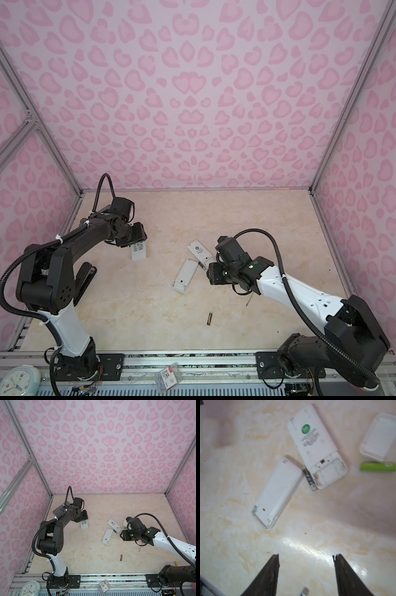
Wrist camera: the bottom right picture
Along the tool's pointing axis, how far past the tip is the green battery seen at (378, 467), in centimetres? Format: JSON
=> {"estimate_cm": 8.8}
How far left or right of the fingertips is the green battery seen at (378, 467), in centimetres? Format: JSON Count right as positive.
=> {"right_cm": 10.0}
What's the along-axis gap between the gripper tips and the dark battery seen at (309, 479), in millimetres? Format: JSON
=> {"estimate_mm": 117}
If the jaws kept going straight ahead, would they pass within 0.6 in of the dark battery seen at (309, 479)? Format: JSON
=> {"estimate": false}
